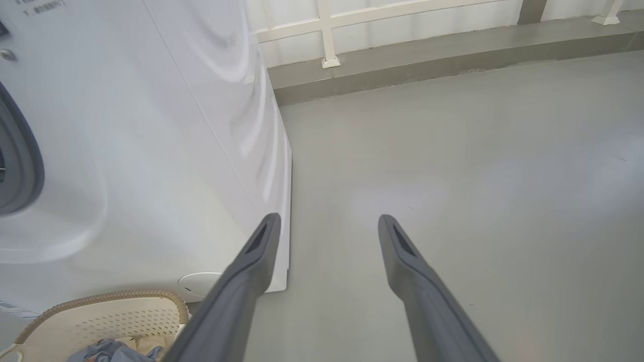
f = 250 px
more distant of the white railing seen at x=326, y=29 / point x=203, y=40: The white railing seen at x=326, y=29
foreground pick, point x=90, y=194 vs point x=282, y=322: Point x=90, y=194
distance point x=331, y=17 to the white railing seen at x=326, y=29: 4 cm
point x=206, y=136 camera depth: 23 cm
point x=268, y=99 camera range: 51 cm
straight-line distance point x=203, y=40 to point x=475, y=71: 96 cm
estimated depth of point x=331, y=17: 80 cm
